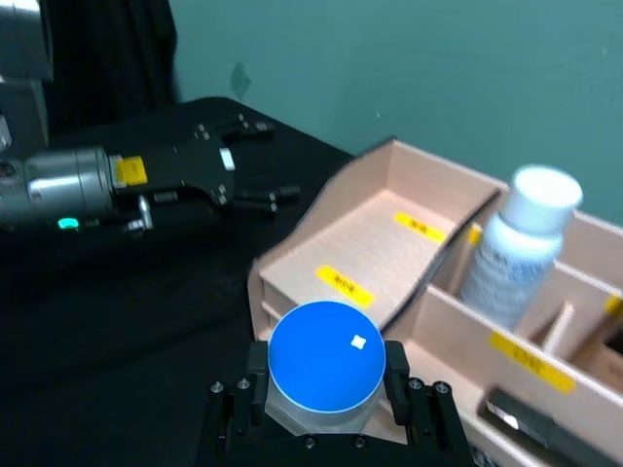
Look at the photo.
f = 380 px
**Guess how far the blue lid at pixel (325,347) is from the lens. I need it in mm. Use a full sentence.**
The depth of the blue lid at pixel (325,347) is 156 millimeters.

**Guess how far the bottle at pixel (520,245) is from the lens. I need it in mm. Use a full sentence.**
The depth of the bottle at pixel (520,245) is 216 millimeters.

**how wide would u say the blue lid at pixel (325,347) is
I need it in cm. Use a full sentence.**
Edge to edge, the blue lid at pixel (325,347) spans 4.6 centimeters.

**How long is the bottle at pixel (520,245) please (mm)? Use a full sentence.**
The longest visible dimension of the bottle at pixel (520,245) is 99 millimeters.

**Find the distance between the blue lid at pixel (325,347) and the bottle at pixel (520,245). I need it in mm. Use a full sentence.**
The segment joining the blue lid at pixel (325,347) and the bottle at pixel (520,245) has a length of 134 millimeters.

